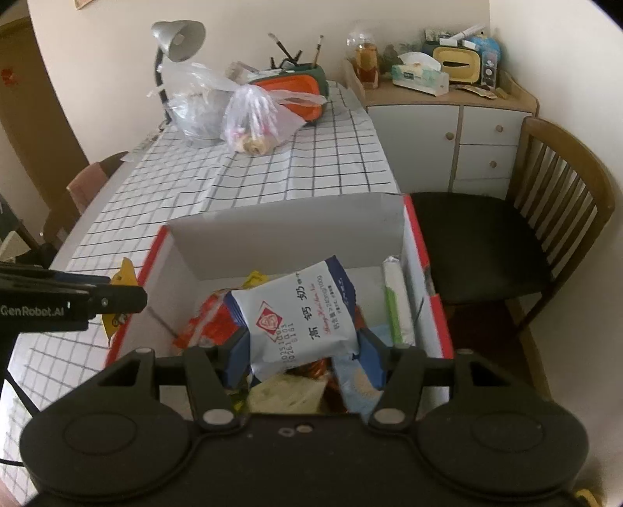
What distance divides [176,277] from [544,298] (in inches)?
37.44

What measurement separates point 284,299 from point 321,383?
0.11 metres

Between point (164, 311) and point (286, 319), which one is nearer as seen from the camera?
point (286, 319)

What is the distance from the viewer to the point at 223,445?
4.7 centimetres

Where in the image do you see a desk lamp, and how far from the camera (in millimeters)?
(177,39), 546 millimeters

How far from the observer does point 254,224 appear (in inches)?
12.26

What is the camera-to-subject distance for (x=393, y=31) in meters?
0.73

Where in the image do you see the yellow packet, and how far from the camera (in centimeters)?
[125, 273], 19.2 centimeters

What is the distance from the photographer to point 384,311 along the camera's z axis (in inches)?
12.26

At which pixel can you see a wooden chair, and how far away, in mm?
[545, 218], 667 mm

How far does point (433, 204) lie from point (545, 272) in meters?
0.42

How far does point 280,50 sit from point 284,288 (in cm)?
101.4

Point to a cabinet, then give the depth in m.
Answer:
(448, 121), 0.694 m

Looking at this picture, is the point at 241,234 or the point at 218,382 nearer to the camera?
the point at 218,382

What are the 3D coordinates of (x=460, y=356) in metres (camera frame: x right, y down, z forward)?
(0.049, 0.029, 0.079)

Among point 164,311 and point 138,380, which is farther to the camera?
point 164,311

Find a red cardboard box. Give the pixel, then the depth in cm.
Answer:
(413, 230), 24.4 cm

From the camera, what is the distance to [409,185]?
88.0 centimetres

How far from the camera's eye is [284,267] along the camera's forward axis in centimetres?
36.0

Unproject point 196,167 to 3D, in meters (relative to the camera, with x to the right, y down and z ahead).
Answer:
(-0.258, -0.230, 0.624)

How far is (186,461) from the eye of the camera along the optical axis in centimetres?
4.1

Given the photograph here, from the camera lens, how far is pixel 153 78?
33.03 inches
